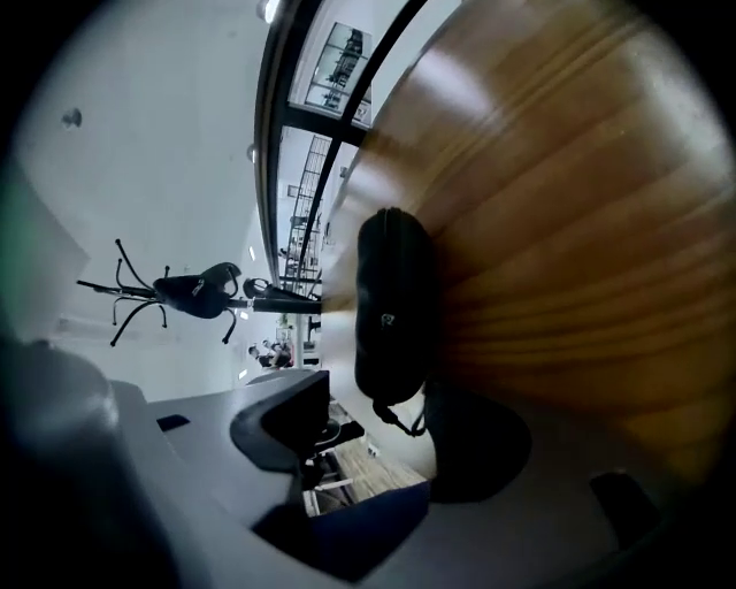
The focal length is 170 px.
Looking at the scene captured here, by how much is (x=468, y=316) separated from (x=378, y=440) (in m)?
0.213

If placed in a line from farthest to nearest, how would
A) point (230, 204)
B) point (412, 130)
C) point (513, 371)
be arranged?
point (230, 204) > point (412, 130) > point (513, 371)

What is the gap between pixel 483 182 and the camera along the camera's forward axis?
10.0cm

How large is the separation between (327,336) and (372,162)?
1.447 ft

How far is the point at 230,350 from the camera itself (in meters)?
3.353

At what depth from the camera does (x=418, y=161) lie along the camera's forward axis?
0.544 ft

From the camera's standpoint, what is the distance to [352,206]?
0.357 metres

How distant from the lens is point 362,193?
12.19 inches

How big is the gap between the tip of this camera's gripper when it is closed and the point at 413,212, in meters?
0.155

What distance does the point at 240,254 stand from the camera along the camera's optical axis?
387.3 centimetres

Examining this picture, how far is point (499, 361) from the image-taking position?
0.086 metres

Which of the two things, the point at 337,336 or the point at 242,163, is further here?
the point at 242,163

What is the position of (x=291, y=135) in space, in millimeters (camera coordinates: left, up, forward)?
(2790, 5186, 4392)

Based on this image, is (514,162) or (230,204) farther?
(230,204)

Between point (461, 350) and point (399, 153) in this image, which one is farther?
point (399, 153)

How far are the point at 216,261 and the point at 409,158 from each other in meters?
4.711

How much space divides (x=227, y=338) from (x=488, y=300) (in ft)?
2.119

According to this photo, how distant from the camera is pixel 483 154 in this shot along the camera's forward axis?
0.318ft

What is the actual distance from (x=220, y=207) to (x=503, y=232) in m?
5.049

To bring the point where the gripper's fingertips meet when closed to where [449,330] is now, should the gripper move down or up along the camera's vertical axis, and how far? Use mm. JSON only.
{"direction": "up", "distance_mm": 21}

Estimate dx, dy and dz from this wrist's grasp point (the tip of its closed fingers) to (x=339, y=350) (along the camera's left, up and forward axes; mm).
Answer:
(68, -84, 260)

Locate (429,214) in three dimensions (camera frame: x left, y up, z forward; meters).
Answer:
(-0.052, 0.068, 0.150)

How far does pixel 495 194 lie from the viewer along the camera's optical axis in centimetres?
9.3

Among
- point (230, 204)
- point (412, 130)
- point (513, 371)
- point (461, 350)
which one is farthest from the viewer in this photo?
point (230, 204)

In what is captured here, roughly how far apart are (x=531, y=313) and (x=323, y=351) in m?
0.533

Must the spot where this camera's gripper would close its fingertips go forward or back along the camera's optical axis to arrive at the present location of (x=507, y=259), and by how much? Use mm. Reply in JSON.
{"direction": "back", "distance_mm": 19}

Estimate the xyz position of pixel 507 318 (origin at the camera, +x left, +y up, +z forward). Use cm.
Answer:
(-7.8, -1.7, 8.6)
